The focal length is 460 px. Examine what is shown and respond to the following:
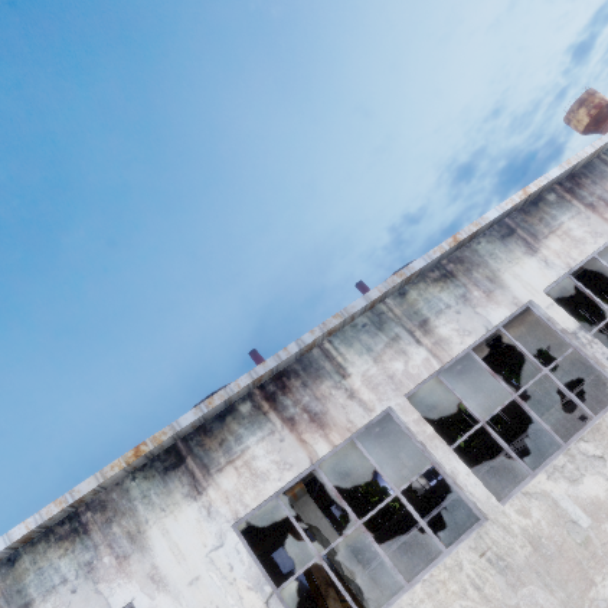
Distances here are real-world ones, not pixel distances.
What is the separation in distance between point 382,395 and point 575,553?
4228 millimetres

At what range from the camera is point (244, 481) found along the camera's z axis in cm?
804

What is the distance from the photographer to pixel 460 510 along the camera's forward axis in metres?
24.8

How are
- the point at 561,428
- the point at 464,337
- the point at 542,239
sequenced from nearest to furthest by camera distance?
the point at 464,337 → the point at 542,239 → the point at 561,428

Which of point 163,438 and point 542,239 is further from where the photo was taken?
point 542,239

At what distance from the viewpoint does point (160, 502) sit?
779 cm

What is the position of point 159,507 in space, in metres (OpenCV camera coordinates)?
(-2.60, 3.68, 7.74)

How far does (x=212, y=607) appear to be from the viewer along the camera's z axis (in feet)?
22.8

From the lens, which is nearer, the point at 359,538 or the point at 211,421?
the point at 211,421

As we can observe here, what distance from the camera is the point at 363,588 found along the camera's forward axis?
962cm

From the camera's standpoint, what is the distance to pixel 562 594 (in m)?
7.27

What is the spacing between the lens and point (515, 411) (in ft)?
91.8

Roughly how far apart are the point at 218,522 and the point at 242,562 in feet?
2.62

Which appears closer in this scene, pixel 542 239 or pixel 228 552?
pixel 228 552

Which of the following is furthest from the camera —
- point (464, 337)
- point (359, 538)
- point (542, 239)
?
point (359, 538)

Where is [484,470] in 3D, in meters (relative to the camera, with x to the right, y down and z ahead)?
(9.64, 9.05, 24.07)

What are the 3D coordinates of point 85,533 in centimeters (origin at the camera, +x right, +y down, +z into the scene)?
(-383, 404, 747)

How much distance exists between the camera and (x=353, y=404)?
8899mm

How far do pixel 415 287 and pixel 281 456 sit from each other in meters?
4.74

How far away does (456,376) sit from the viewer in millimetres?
29035

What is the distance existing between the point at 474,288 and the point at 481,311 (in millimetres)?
588

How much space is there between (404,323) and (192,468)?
5229 mm

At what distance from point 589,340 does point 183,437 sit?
854 centimetres
